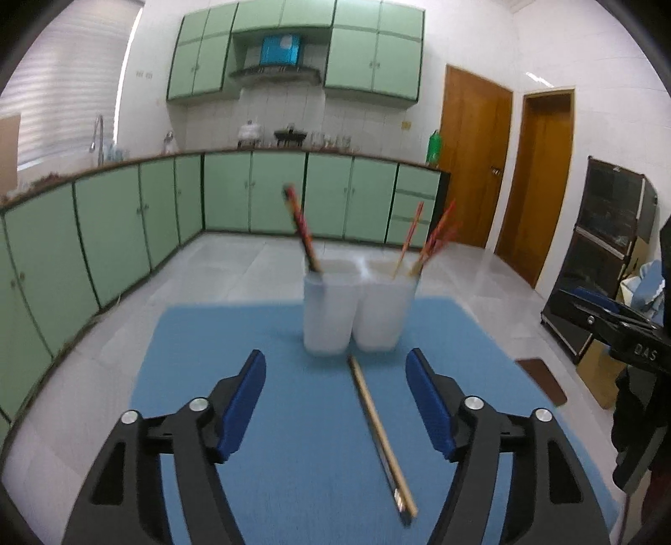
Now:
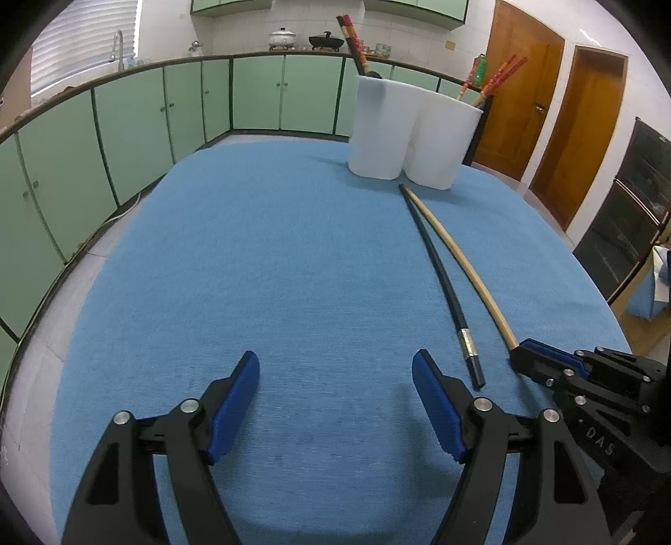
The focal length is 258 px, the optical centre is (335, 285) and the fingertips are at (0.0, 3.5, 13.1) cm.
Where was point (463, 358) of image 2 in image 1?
[396, 512]
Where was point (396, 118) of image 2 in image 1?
[338, 313]
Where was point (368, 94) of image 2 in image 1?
[312, 291]
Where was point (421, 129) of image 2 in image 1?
[363, 310]
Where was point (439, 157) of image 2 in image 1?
[383, 325]
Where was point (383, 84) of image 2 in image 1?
[323, 286]
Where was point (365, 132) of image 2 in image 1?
[312, 319]
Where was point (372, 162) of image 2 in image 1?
[321, 341]
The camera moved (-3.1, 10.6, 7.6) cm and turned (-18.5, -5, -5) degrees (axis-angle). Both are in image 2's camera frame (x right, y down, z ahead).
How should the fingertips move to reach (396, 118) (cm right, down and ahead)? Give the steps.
In image 1: (338, 313)
Lens distortion: too large to triangulate
Depth ≈ 22.3 cm
Right of the camera ≈ 6.4 cm
Down from the camera ≈ -17.4 cm
Offset = (right, down, depth) - fingertips = (6.4, -17.4, 22.3) - (0.0, 3.5, 13.1) = (6.4, -20.9, 9.2) cm
Would the fingertips close on that exact spot? no
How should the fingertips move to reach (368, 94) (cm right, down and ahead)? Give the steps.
In image 1: (312, 291)
Lens distortion: too large to triangulate
Depth ≈ 20.7 cm
Right of the camera ≈ 3.4 cm
Down from the camera ≈ -19.2 cm
Offset = (right, down, depth) - fingertips = (3.4, -19.2, 20.7) - (0.0, 3.5, 13.1) = (3.4, -22.7, 7.6) cm
Would the fingertips close on that exact spot? no
